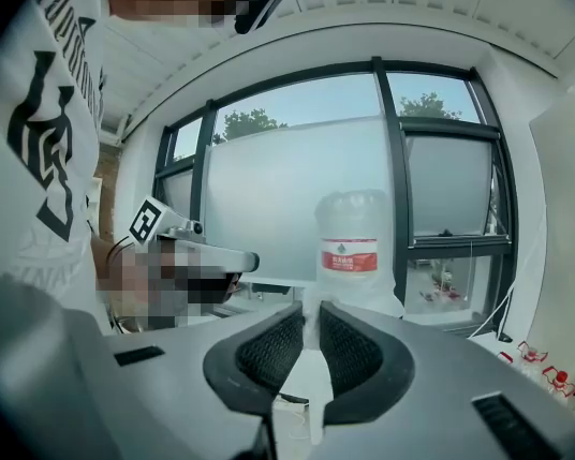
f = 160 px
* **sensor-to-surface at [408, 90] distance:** 82 centimetres
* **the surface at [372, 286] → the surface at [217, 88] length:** 210 centimetres
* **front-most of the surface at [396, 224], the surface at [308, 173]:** the surface at [396, 224]
